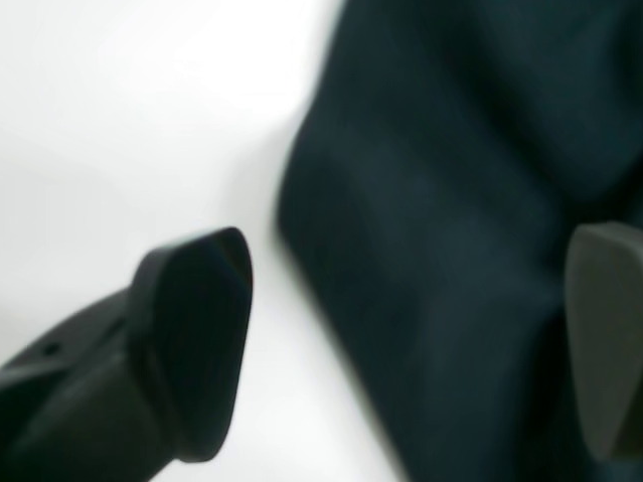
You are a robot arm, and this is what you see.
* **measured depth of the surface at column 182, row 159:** 20.8 cm
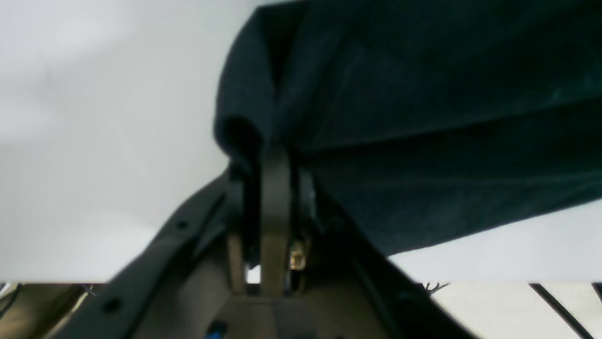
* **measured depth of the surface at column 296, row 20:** 10.9 cm
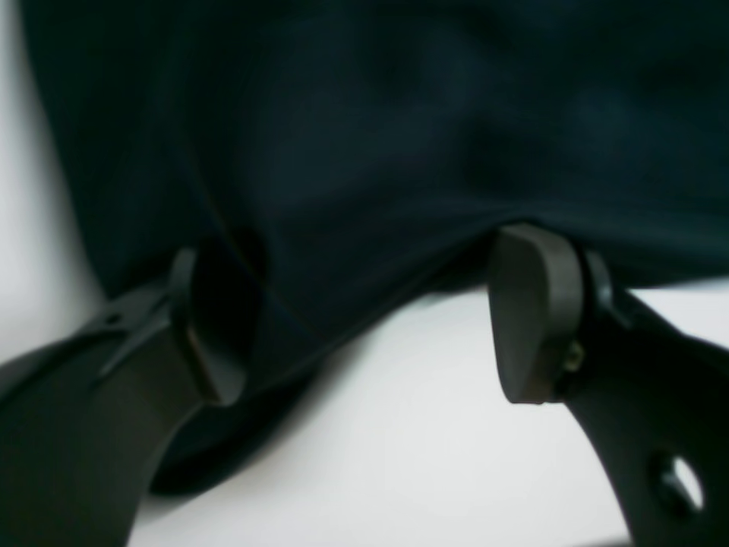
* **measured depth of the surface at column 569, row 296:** 7.3 cm
